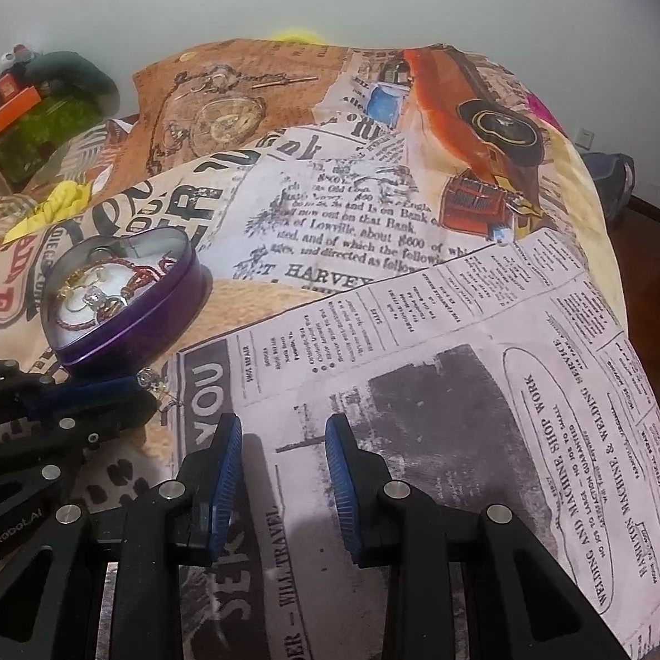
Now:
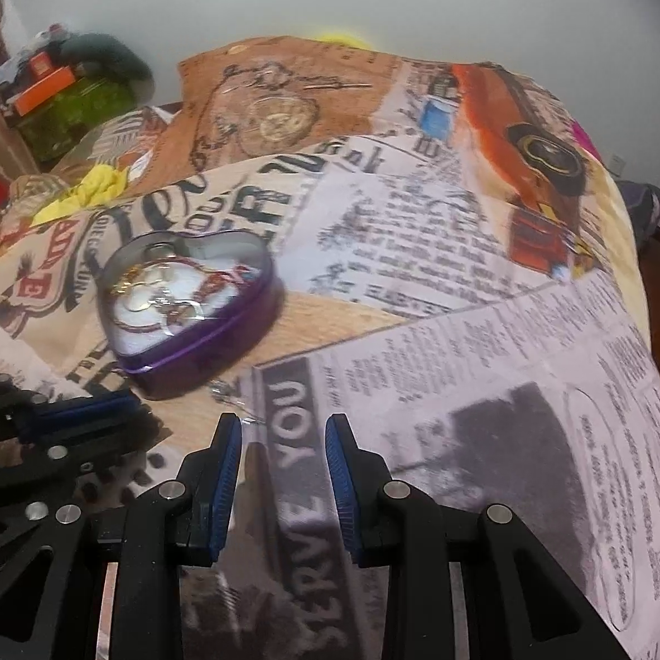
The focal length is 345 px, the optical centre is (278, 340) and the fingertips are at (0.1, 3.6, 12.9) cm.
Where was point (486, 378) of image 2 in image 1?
[410, 344]
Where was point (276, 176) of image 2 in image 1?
[211, 173]
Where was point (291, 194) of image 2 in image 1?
[223, 188]
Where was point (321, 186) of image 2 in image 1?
[250, 177]
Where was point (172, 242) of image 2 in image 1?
[109, 246]
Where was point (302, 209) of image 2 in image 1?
[231, 201]
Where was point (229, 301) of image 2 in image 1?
[149, 292]
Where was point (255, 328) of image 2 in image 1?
[181, 317]
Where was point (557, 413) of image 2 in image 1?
[494, 375]
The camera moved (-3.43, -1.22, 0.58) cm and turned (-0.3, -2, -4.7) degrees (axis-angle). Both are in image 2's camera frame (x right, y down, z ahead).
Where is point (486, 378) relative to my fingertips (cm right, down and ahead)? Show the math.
Match in image 1: (410, 344)
Lens distortion: too large to triangulate
Depth by eye: about 14.4 cm
Right of the camera: about 10.0 cm
Down from the camera: about 1.9 cm
Offset = (right, down, depth) - fingertips = (10.0, 1.9, 14.4) - (0.1, 3.6, 12.9) = (9.9, -1.7, 1.5) cm
If I closed now, would that point be between the fingertips? no
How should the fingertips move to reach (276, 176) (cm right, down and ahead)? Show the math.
Match in image 1: (211, 173)
Lens distortion: too large to triangulate
Depth by eye: about 24.6 cm
Right of the camera: about -0.1 cm
Down from the camera: about -12.7 cm
Offset = (right, down, depth) - fingertips = (-0.1, -12.7, 24.6) - (0.1, 3.6, 12.9) = (-0.2, -16.3, 11.7) cm
If I closed now, would that point be between the fingertips? no
